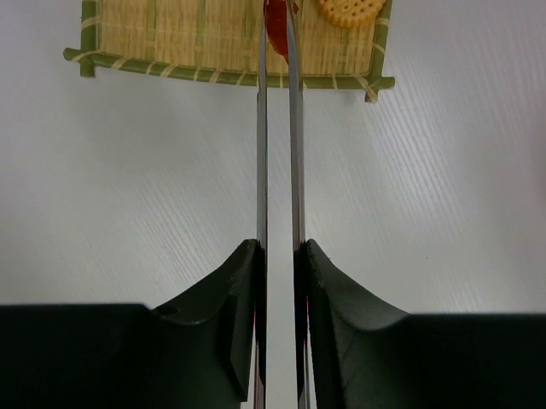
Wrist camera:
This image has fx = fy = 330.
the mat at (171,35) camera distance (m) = 0.235
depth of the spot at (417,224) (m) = 0.279
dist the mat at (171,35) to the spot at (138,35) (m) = 0.023
